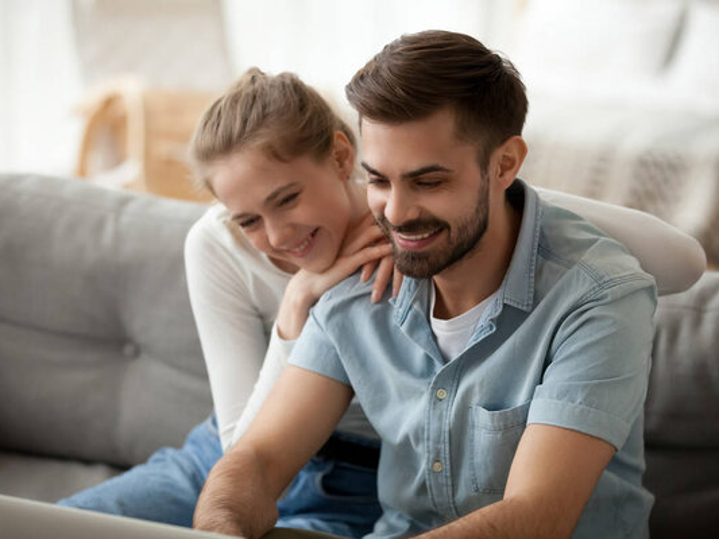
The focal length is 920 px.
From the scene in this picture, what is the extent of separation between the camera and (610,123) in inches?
139

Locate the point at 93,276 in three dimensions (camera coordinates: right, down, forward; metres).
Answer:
(-0.52, 0.01, 1.81)

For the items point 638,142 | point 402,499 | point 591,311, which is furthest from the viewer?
point 638,142

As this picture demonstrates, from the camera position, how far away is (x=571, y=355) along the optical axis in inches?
44.6

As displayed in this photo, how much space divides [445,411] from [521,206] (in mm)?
308

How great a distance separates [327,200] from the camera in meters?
1.44

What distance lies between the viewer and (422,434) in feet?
4.21

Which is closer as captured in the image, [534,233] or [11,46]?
[534,233]

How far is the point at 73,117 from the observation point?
380cm

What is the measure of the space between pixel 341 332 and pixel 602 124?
2442 mm

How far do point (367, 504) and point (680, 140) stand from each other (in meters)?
2.27

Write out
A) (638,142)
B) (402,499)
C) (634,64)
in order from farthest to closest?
(634,64) → (638,142) → (402,499)

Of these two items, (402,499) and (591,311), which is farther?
(402,499)

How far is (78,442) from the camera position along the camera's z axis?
1864 millimetres

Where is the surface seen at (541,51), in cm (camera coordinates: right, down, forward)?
(84, -101, 428)

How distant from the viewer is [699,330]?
149 cm

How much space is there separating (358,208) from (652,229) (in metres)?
0.47

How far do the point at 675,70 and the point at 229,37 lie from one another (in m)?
2.00

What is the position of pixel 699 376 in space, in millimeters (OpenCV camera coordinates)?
(533, 168, 1459)

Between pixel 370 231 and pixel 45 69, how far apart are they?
8.62ft

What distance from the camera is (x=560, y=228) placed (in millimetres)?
1248

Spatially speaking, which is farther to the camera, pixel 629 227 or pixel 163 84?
pixel 163 84

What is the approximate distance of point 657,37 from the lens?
408 centimetres
